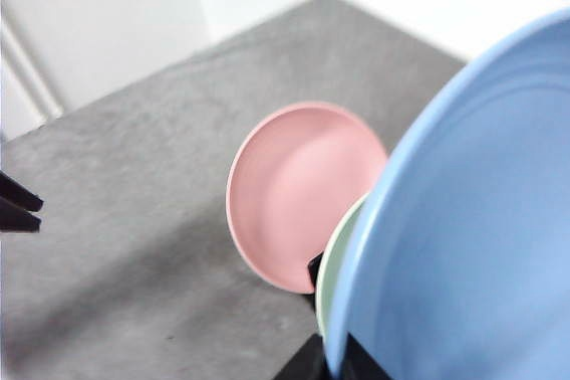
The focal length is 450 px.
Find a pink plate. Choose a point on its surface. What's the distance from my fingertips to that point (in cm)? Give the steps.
Where the fingertips would meet: pixel (332, 348), depth: about 12.3 cm
Pink plate: pixel (308, 161), depth: about 48.5 cm
Ahead = object depth - fingertip depth = 48.5 - 12.3 = 36.2 cm
Right of the fingertips: about -2.3 cm
Down from the fingertips: about -11.4 cm
Straight-line distance = sqrt(ahead^2 + right^2 + down^2) = sqrt(36.2^2 + (-2.3)^2 + (-11.4)^2) = 38.0 cm
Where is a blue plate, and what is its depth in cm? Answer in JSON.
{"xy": [489, 287], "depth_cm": 15.4}
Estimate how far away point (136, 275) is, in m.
0.554
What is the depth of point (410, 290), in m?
0.137
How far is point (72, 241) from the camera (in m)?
0.595
